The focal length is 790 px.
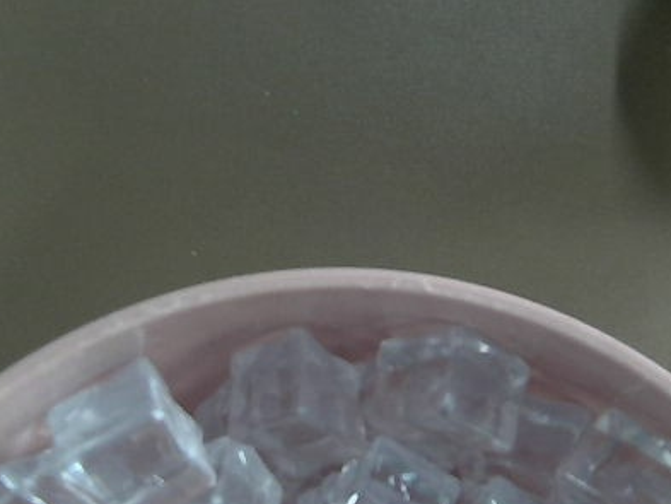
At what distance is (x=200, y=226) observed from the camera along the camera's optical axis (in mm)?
237

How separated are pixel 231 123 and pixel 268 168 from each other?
0.70 inches

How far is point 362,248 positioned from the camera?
0.776 feet

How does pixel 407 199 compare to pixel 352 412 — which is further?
pixel 407 199

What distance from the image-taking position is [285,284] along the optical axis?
14.6 cm

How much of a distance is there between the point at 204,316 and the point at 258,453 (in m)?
0.037

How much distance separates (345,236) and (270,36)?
6.6cm

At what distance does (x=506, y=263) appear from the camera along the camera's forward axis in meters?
0.237

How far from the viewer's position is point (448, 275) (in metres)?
0.236

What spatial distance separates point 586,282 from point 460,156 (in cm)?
5.4

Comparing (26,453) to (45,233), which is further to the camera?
(45,233)

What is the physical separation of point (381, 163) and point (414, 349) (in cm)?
9.1

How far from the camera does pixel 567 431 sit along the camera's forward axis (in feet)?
0.527

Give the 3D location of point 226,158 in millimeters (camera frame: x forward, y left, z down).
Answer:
(240, 33, -28)

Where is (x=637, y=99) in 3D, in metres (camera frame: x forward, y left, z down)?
(0.244, -0.094, -0.047)

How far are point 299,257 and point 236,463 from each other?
0.083 meters

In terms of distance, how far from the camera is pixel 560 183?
0.788ft

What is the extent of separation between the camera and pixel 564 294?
0.773 feet

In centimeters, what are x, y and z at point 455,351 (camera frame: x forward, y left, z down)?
(16.0, -2.4, 2.0)

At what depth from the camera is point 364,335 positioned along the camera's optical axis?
0.162 metres

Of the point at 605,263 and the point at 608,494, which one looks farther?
the point at 605,263
